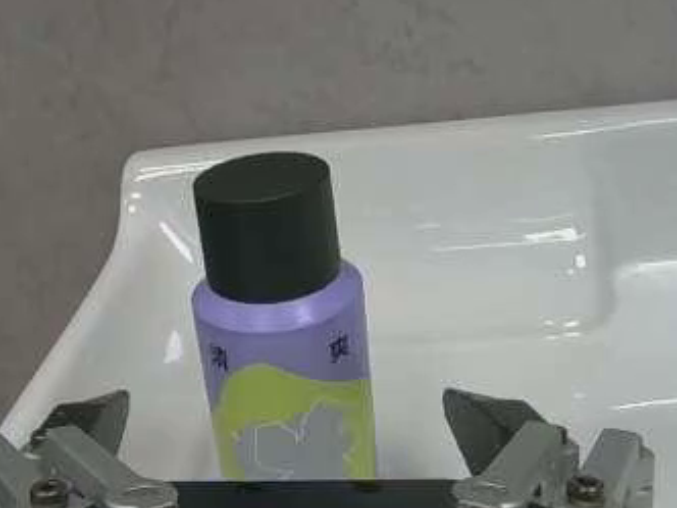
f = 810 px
The distance between the camera and the point at (639, 388) comes out to 314 mm.
From the viewpoint of this photo, the small purple bottle @ (284, 341) is 186 mm away.
The estimated distance from the point at (651, 345) to the small purple bottle @ (284, 341) is 200 mm.
The point at (88, 143) is at a depth of 396 mm.
The z-distance from the camera to the point at (378, 372) is 331 mm.
Seen from the camera, the point at (592, 98) lies at a depth of 381 mm.
